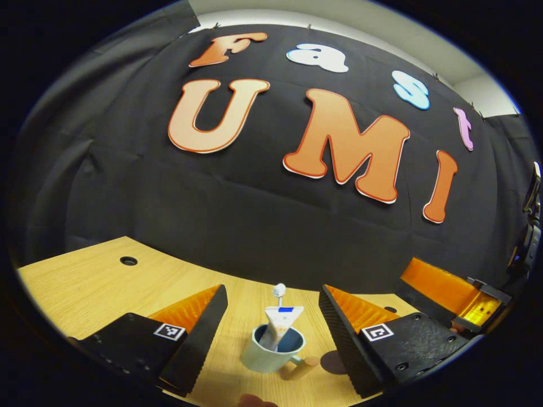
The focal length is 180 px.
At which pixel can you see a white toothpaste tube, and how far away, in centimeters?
[281, 323], 16.4 centimeters

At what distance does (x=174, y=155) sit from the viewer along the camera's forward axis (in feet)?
1.711

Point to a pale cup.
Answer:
(270, 355)

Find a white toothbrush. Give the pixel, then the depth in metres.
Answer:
[279,290], 0.218 metres

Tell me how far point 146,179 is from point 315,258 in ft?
2.165

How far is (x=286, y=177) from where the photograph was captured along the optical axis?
19.98 inches

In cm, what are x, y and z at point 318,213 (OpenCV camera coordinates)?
(13.8, 3.4, 51.5)

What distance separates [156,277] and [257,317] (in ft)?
0.958

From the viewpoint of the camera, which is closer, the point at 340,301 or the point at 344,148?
the point at 340,301

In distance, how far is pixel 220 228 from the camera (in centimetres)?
54.0

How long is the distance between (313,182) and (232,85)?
1.511 ft

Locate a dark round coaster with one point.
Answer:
(331, 362)

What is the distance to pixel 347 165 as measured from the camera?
48.8cm

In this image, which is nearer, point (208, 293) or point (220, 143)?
point (208, 293)

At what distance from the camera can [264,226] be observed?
1.738 feet

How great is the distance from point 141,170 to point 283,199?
1.741 feet

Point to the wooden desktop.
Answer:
[78, 288]

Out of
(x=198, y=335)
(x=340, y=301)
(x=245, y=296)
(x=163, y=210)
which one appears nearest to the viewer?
(x=198, y=335)

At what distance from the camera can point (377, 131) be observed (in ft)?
1.526

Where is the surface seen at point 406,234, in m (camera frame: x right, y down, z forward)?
(0.470, 0.119, 0.490)

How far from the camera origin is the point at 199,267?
536 millimetres

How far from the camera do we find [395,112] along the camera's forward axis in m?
0.451
